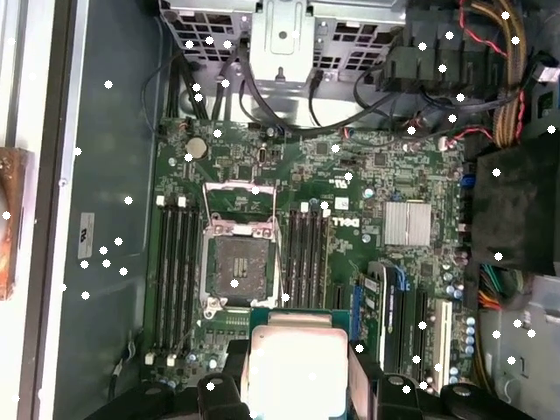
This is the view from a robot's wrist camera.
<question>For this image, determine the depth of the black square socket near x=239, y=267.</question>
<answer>Approximately 13.2 inches.</answer>
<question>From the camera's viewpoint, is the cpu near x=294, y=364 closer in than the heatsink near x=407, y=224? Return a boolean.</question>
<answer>True</answer>
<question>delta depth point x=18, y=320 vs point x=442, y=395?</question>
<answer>Approximately 9.8 inches.</answer>
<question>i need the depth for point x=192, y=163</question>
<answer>Approximately 13.5 inches.</answer>
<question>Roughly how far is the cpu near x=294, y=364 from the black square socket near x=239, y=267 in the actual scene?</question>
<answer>Approximately 7.6 inches.</answer>
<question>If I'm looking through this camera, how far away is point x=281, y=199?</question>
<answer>Approximately 13.4 inches.</answer>
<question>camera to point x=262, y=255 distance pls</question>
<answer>Approximately 13.2 inches.</answer>
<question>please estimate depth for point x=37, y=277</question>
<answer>Approximately 7.4 inches.</answer>
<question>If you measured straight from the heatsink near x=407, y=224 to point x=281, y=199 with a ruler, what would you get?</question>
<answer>Approximately 4.9 inches.</answer>
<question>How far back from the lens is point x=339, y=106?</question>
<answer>Approximately 14.1 inches.</answer>
